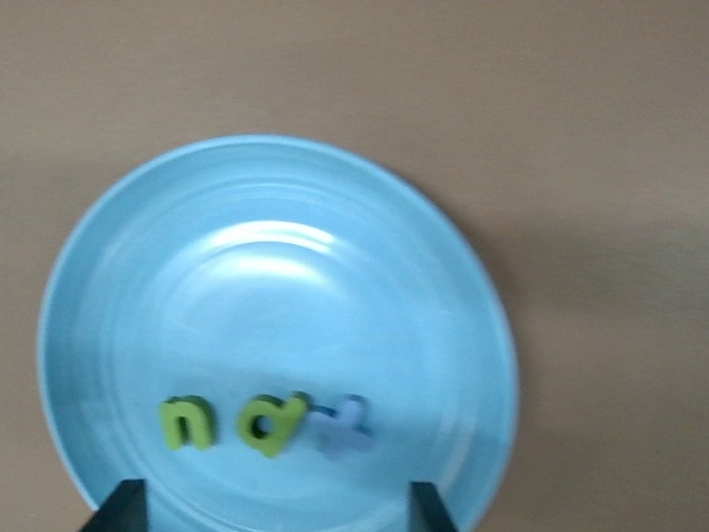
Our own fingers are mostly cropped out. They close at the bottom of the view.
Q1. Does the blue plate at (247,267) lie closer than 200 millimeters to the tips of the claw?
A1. yes

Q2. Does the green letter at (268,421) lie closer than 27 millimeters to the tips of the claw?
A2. no

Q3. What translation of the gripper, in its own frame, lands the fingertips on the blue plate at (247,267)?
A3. 16 millimeters left, 81 millimeters up, 63 millimeters forward

